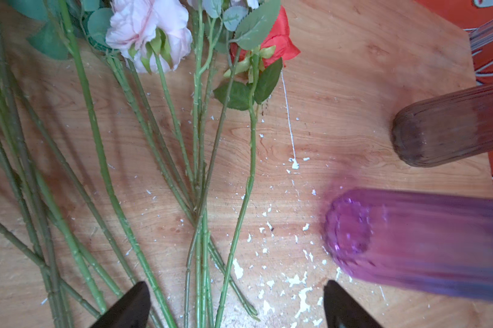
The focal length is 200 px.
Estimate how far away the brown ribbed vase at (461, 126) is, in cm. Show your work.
Actual span ≈ 9.0 cm
Endpoints: (452, 92), (469, 156)
Span in pixels = √((469 - 452)² + (156 - 92)²) = 66 px
Depth = focal length × actual span / span in pixels = 200 × 9.0 / 66 = 27.3 cm
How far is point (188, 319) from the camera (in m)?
0.198
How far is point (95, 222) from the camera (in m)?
0.182
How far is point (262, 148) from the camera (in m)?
0.254
